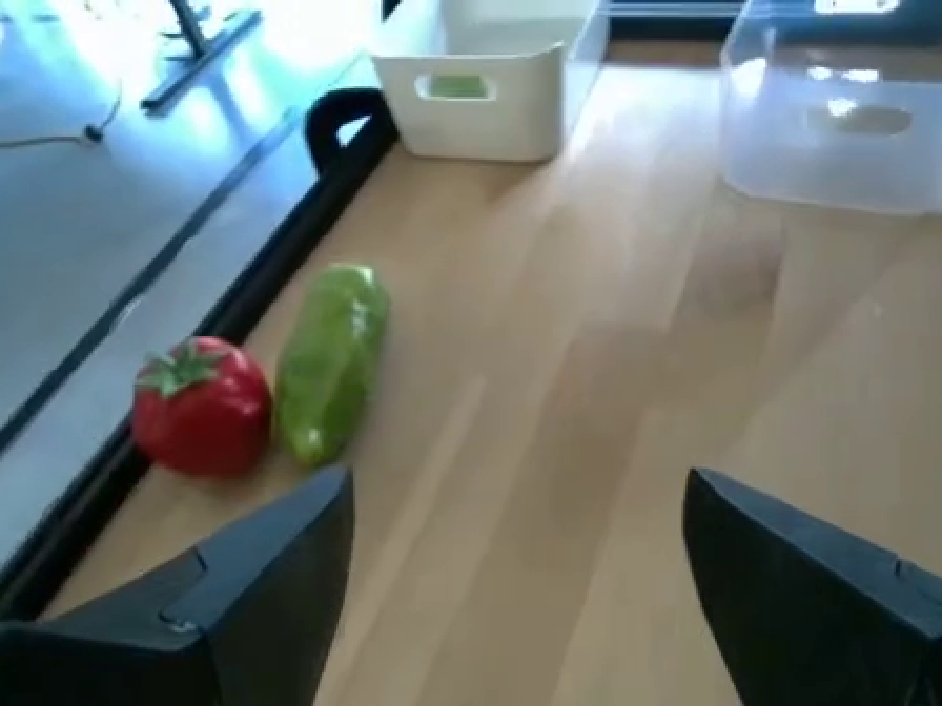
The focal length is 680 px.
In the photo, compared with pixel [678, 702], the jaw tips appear higher.
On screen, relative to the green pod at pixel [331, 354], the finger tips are lower.
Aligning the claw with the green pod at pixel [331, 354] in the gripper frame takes 7.1 cm left and 4.6 cm down.
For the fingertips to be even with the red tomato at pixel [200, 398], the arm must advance 19.8 cm.
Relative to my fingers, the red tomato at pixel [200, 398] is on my left.
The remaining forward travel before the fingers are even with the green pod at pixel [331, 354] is 22.9 cm.
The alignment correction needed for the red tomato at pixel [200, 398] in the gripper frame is 12.8 cm left and 5.9 cm down.
